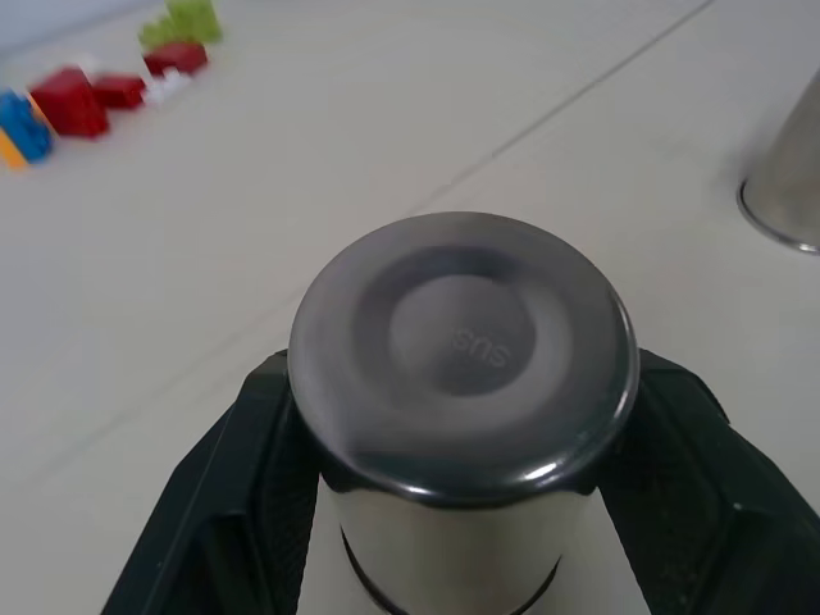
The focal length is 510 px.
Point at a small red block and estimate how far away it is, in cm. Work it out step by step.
Location: (183, 57)
Edge pixels: (144, 59), (206, 57)
Apparent span = √((206 − 144)² + (59 − 57)²) = 62 px
Actual span ≈ 4.1 cm
Distance = focal length × actual span ÷ apparent span = 510 × 4.1 ÷ 62 = 33.7 cm
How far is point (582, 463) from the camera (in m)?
0.061
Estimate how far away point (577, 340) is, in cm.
6.9
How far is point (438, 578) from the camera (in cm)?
8.0
